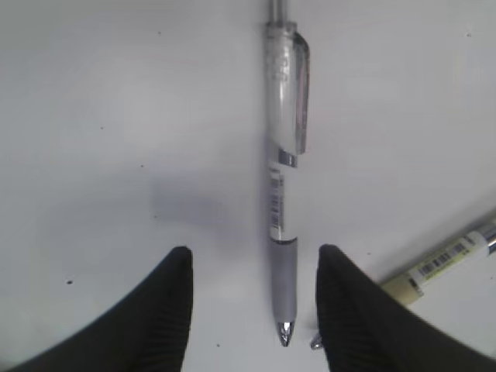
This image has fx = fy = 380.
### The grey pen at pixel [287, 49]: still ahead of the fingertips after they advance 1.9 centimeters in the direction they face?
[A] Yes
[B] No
A

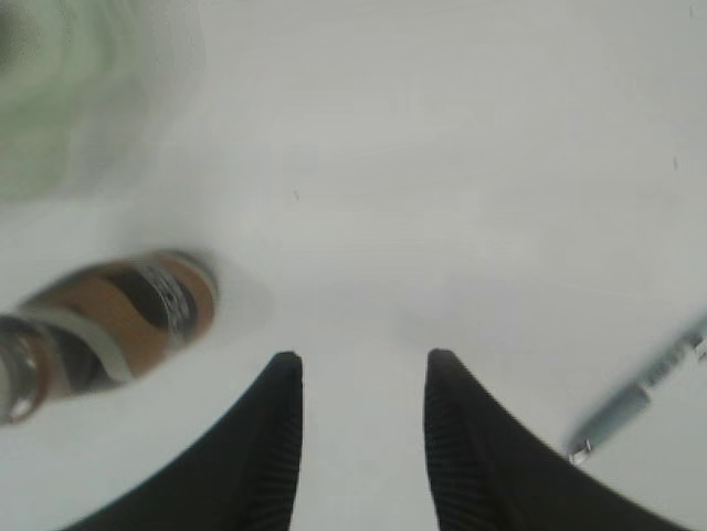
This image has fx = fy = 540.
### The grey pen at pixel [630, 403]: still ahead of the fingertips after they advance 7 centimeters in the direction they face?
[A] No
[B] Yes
B

